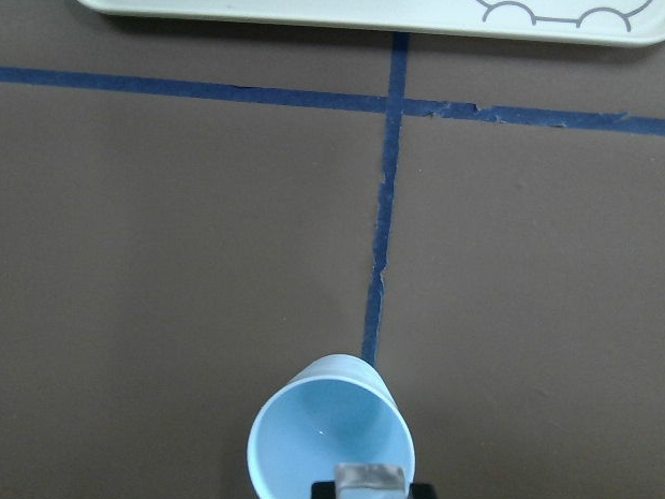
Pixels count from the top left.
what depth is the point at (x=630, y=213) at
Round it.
29 centimetres.
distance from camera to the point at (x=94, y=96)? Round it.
31 centimetres.
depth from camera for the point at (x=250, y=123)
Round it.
31 centimetres.
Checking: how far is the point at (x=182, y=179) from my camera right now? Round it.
31 centimetres.
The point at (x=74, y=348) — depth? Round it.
32 centimetres.
